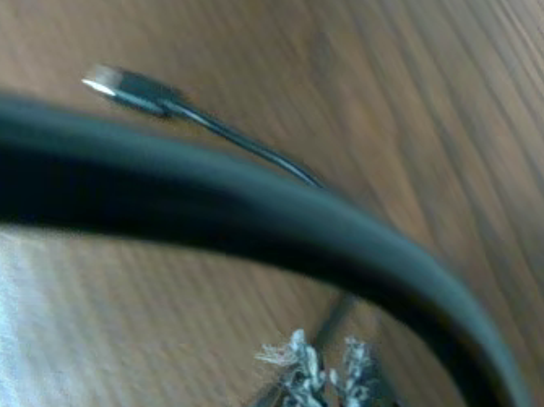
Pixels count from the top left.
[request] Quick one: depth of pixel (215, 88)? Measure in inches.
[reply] 6.7in
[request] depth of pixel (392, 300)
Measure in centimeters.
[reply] 15.5cm
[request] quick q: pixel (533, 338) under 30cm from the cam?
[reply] yep
